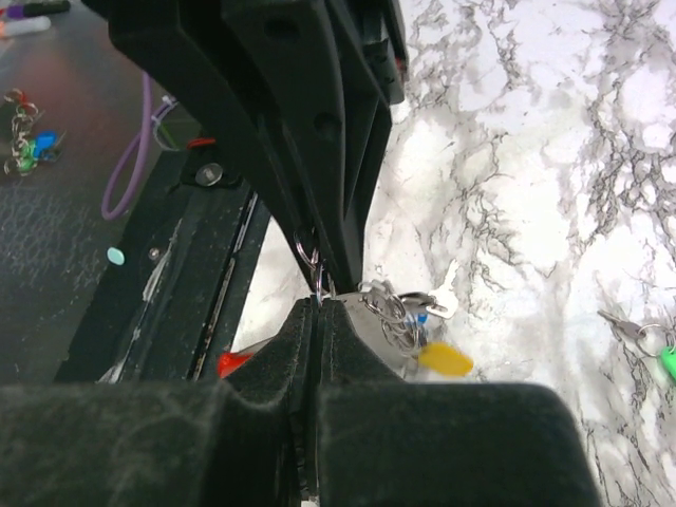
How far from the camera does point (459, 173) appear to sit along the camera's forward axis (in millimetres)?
394

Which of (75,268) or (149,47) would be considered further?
(75,268)

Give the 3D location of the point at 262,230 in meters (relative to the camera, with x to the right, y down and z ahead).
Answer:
(-0.077, -0.025, 0.405)

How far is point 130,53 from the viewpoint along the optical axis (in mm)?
99

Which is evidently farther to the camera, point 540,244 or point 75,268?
point 75,268

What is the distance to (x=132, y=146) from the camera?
0.490 m

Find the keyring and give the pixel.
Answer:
[307,255]

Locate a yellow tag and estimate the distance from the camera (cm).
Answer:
(444, 360), 31.2 cm

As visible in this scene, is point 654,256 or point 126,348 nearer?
point 654,256

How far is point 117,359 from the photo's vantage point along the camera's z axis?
14.11 inches

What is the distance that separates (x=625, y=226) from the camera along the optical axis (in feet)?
1.112

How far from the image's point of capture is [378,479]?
0.028 metres

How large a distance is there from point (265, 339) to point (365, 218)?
18.0 centimetres

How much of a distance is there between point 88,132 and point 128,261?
226 mm

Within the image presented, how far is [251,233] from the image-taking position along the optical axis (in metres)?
0.406

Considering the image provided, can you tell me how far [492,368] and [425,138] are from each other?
0.236 metres

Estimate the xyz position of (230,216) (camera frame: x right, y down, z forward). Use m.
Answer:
(-0.111, -0.041, 0.418)

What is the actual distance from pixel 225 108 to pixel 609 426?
30.6 centimetres

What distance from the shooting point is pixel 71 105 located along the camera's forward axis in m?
0.557
